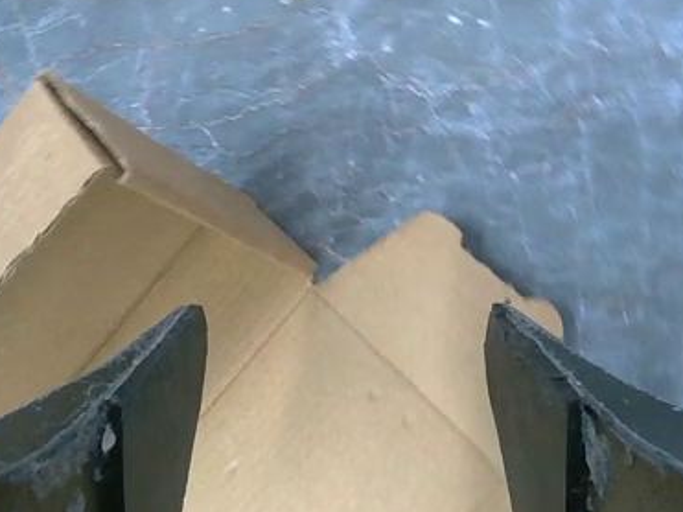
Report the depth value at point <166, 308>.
Along the camera's viewing axis, point <166, 308> is 10.5 inches out.
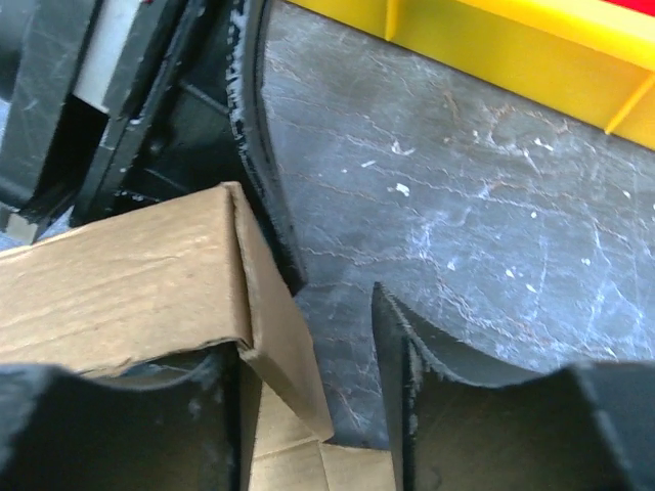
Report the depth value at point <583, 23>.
Along the camera's viewing axis, point <583, 23> is 6.1 inches out.
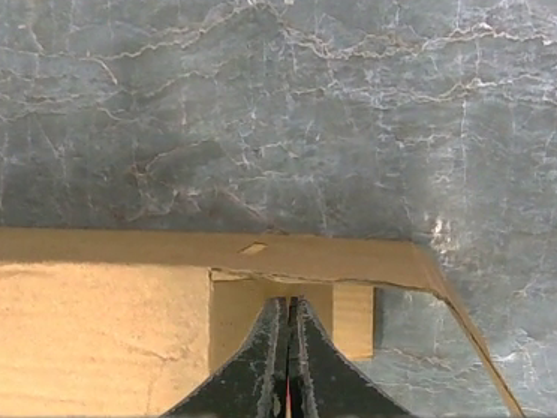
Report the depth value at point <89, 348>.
Along the camera's viewing axis, point <89, 348> is 5.9 inches out.
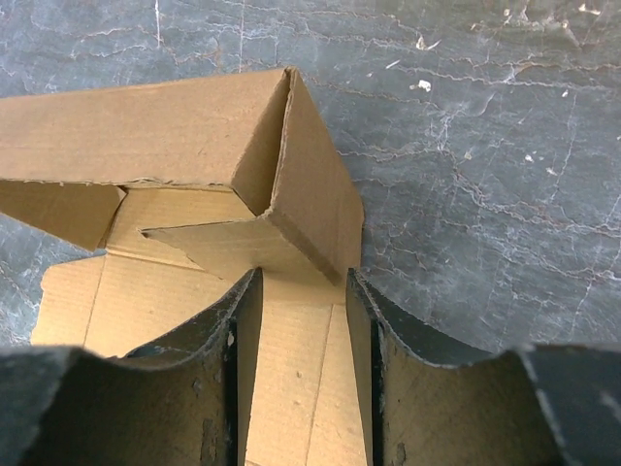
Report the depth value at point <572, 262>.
Along the camera's viewing axis, point <572, 262> is 6.1 inches out.
